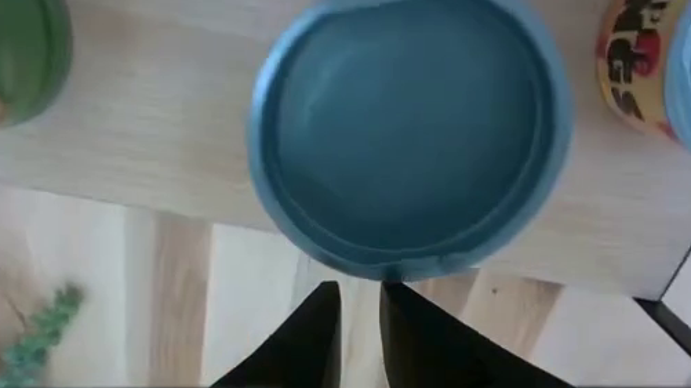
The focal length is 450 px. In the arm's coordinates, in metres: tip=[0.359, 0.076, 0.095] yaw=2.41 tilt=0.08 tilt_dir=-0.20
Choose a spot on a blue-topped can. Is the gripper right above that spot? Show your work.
Blue-topped can: pixel (410, 123)
Where the gripper would land: (358, 285)
Offset right in the picture ≈ 0.013 m
Offset up in the picture ≈ 0.040 m
Picture right, in the arm's axes = (cos(yaw), sin(yaw)) = (cos(2.41), sin(2.41)) = (-0.744, 0.668)
Picture up, in the arm's axes = (-sin(yaw), cos(yaw)) = (-0.668, -0.744)
Move = offset right × picture right + offset up × picture up = 0.013 × (-0.744, 0.668) + 0.040 × (-0.668, -0.744) = (-0.036, -0.021) m
Goal = tip + move = (0.359, 0.076) + (-0.036, -0.021) = (0.323, 0.055) m
Length of the move = √((-0.036)² + (-0.021)²) = 0.042 m
Lined up (within 0.02 m)? 0.042 ≥ 0.02, so no
